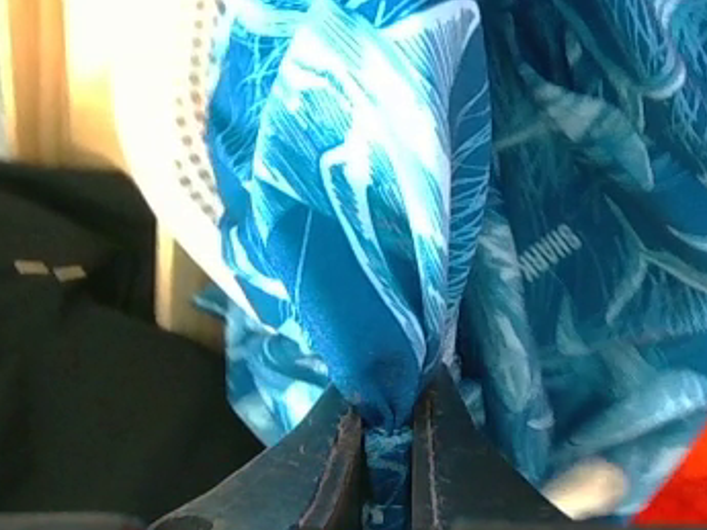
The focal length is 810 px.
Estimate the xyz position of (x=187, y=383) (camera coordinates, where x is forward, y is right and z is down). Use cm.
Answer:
(56.3, -11.3, 8.2)

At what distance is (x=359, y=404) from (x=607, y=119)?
95 mm

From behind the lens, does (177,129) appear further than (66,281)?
No

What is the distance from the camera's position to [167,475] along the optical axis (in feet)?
1.719

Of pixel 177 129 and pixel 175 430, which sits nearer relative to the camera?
pixel 177 129

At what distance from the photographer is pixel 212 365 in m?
0.573

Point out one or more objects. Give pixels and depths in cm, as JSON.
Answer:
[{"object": "shorts", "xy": [574, 160], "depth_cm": 18.1}]

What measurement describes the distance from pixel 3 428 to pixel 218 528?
19.96 inches

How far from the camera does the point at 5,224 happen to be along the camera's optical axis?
641 mm

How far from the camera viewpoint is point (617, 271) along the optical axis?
18.8 centimetres

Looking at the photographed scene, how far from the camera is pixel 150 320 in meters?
0.607

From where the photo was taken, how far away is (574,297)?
0.625 feet

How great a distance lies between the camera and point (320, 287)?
0.394 ft

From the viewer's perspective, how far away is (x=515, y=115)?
0.177m

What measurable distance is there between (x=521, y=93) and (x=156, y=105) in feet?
1.132

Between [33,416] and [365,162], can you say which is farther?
[33,416]

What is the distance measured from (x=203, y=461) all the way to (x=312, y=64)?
0.451 metres

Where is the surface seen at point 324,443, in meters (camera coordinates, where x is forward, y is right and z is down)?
(0.101, -0.003, 0.022)
